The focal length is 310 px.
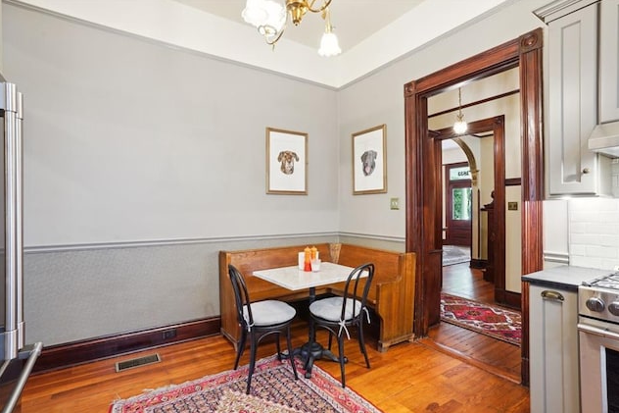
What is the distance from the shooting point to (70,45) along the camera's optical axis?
8.61ft

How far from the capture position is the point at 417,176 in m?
3.11

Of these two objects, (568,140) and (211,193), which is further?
(211,193)

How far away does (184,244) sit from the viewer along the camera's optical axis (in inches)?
122

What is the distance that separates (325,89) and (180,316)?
10.4 ft

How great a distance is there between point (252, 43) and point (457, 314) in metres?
4.03

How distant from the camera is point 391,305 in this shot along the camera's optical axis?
2.87 m

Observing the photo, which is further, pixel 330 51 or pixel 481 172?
pixel 481 172

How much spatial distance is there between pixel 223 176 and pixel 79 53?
1.59 meters

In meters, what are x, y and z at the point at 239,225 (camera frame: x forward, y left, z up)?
(3.41, 0.77, -0.20)

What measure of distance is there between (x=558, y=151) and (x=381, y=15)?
2270mm

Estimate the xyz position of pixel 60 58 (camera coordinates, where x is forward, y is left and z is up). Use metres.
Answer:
(2.59, 2.09, 1.24)

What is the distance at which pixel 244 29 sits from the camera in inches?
135

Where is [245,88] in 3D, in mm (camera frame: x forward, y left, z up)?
(3459, 718, 1313)

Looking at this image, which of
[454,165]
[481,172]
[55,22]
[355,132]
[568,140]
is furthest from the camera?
[454,165]

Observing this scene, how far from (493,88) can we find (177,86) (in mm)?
3794

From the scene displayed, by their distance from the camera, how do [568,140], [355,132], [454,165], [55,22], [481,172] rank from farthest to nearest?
[454,165] → [481,172] → [355,132] → [55,22] → [568,140]

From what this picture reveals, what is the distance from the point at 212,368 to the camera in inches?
101

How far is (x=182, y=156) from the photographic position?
3090 mm

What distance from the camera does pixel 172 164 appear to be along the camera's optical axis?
3047 millimetres

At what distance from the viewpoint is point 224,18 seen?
3.28 meters

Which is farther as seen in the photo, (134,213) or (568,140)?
(134,213)

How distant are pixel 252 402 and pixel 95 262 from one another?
182cm
